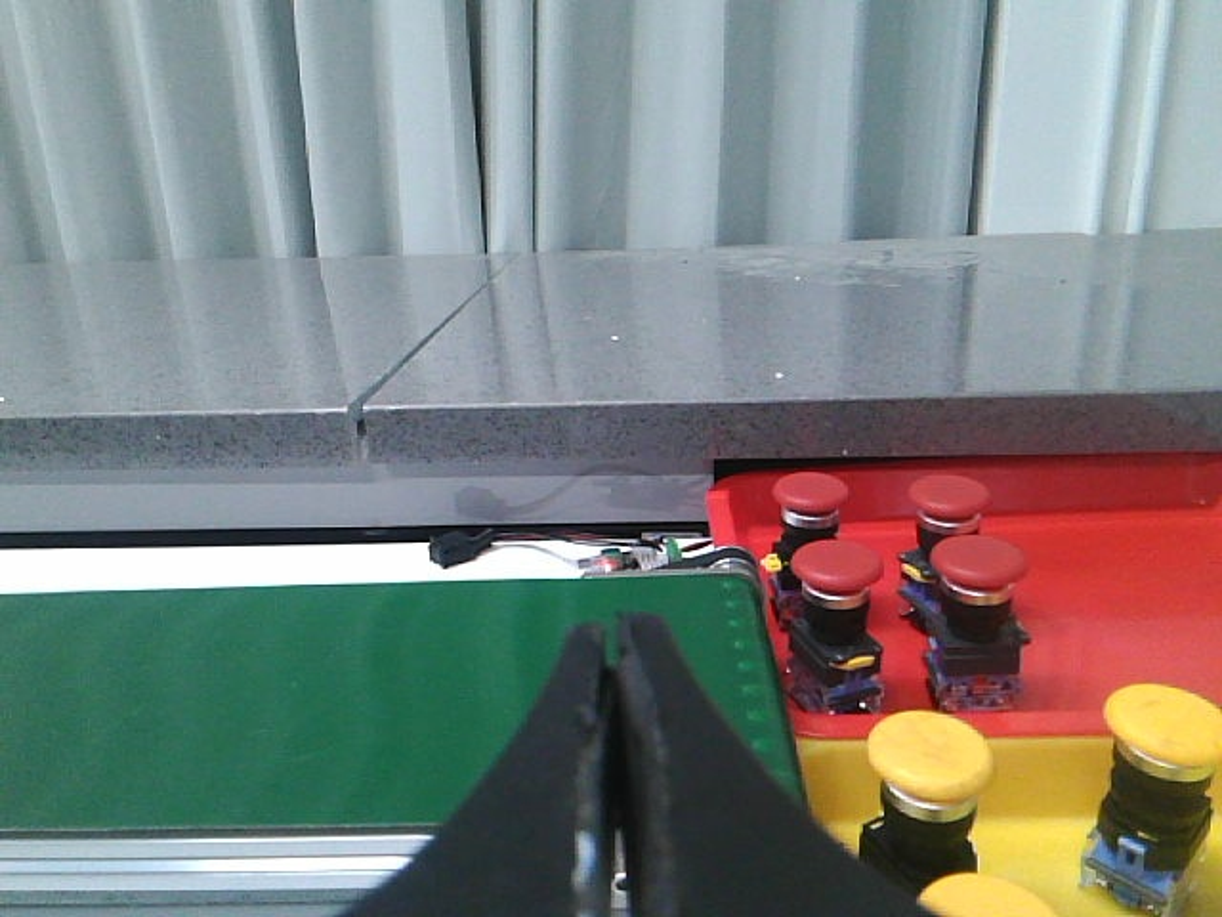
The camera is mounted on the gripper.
Is the yellow button at pixel x=930, y=755 lost if only the right half of the frame is kept?
No.
Starting from the centre of the picture, which direction leads away from the red button at pixel x=837, y=568, right or left?
Left.
